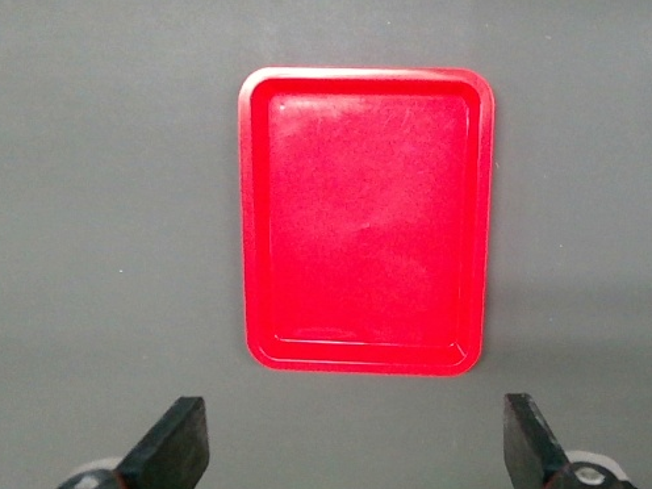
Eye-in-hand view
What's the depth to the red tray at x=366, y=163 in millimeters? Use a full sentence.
Along the camera's viewing axis, the red tray at x=366, y=163 is 561 mm out.

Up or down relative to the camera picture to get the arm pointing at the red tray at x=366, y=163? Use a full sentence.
For the fingers to point right at the red tray at x=366, y=163, the wrist-cam view says move up.

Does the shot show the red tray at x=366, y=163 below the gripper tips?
No.

